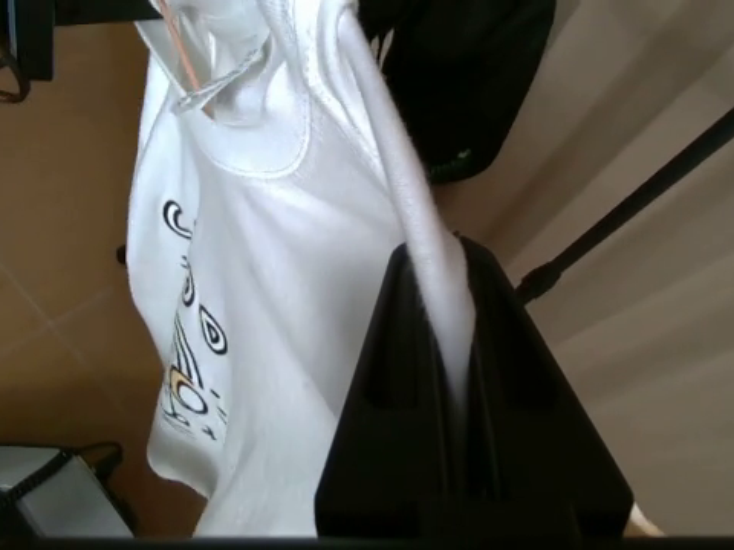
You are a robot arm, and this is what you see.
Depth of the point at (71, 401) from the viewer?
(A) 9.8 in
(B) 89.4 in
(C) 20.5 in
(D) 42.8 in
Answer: (D)
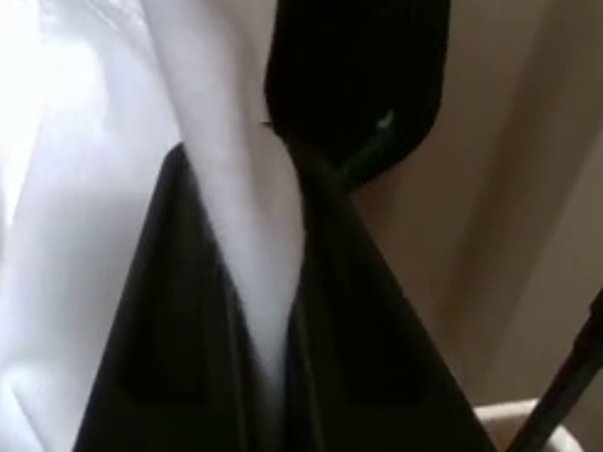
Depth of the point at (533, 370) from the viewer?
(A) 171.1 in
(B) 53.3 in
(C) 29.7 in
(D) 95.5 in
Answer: (B)
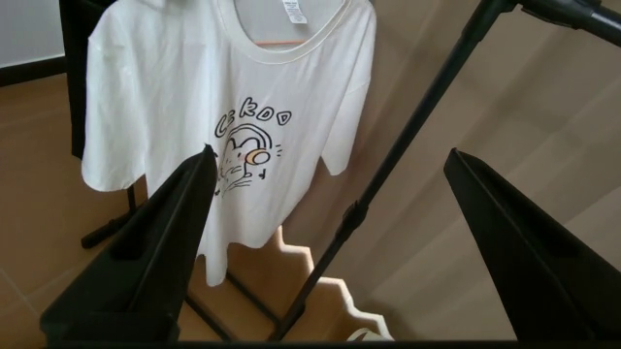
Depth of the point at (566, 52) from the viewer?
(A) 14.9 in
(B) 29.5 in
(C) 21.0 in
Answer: (C)
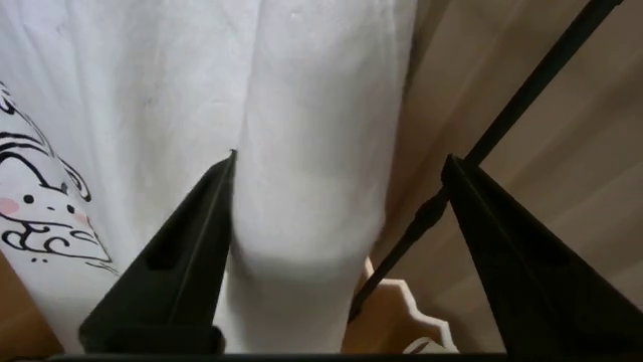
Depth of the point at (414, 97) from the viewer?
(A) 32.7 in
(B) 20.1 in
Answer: (A)
